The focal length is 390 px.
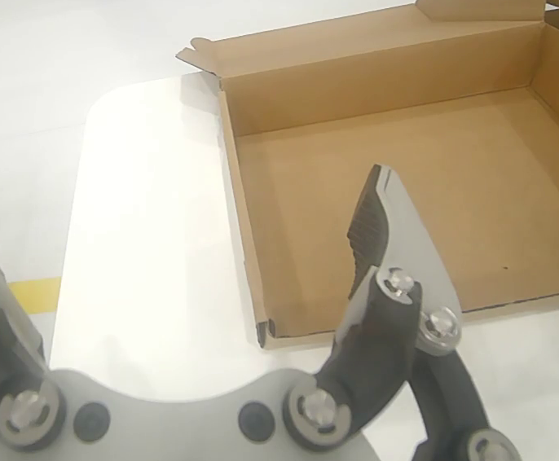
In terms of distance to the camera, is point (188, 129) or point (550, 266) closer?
point (550, 266)

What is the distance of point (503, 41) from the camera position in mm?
386

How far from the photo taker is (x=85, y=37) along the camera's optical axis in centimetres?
168.1

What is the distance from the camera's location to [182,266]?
34.3cm

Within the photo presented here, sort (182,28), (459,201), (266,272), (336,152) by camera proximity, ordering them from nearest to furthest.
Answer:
(266,272) < (459,201) < (336,152) < (182,28)

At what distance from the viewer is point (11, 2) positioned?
189.3 cm

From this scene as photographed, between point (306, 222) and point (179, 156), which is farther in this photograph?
point (179, 156)

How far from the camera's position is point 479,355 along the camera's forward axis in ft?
1.030

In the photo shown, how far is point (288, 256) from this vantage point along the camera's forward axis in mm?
343

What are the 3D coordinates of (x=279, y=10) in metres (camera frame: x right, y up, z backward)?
(0.026, 0.999, -1.690)

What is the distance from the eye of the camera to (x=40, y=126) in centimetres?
140.9

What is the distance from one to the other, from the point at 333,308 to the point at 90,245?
21.8 cm

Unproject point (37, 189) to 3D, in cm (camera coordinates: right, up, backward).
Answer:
(-86.8, 12.9, -126.9)

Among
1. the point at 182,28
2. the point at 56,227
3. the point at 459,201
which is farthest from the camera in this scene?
the point at 182,28

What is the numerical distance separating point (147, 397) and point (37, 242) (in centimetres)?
112.4

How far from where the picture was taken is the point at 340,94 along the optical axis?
15.42 inches

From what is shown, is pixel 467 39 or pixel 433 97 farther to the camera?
pixel 433 97

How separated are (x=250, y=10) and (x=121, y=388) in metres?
1.816

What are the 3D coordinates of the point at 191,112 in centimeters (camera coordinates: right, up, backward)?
(-9.8, 13.4, -43.0)

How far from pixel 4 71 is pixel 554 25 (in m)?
2.087

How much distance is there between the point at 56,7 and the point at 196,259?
90.37 inches

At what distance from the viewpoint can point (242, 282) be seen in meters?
0.339

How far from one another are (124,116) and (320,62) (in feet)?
0.758
